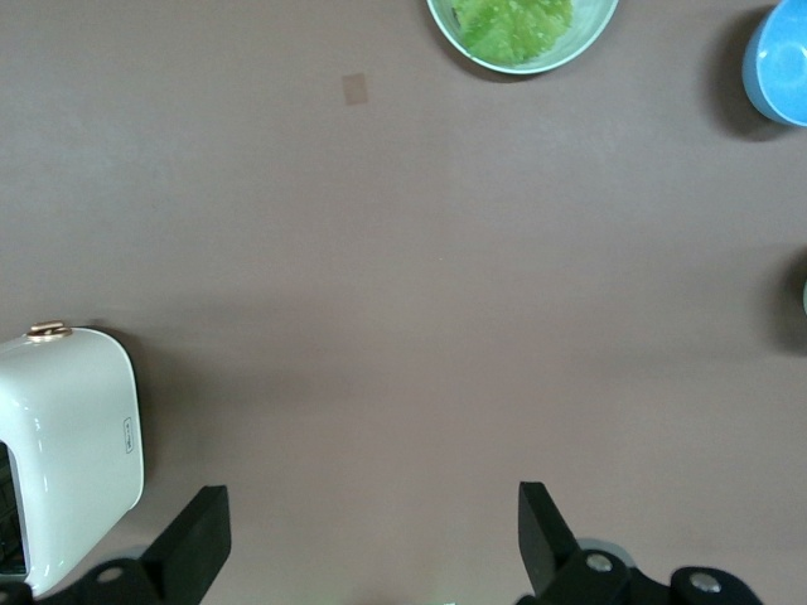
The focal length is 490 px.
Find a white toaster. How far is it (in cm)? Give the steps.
Position in the image: (71, 446)
Edges: (71, 329), (71, 569)
Apparent size = 569 − 329 = 240 px
Physical size ≈ 23.9 cm
Distance = focal length × physical size / apparent size = 490 × 23.9 / 240 = 48.8 cm
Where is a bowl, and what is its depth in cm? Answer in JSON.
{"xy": [593, 24], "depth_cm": 48.6}
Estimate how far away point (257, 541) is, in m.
0.621
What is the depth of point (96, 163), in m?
0.518
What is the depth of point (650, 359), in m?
0.581
